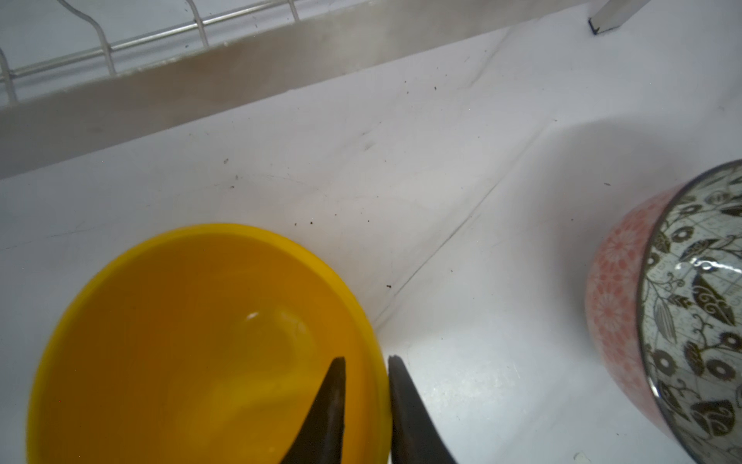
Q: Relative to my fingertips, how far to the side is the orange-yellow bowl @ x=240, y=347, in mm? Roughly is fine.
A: Left by 61mm
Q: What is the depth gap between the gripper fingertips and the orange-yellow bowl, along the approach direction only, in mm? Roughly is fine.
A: 29mm
